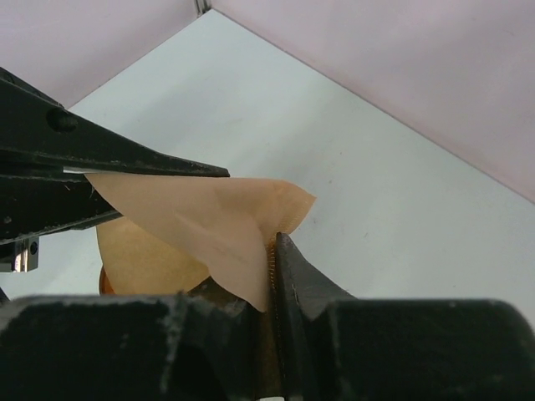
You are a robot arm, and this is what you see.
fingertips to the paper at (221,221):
2.6 cm
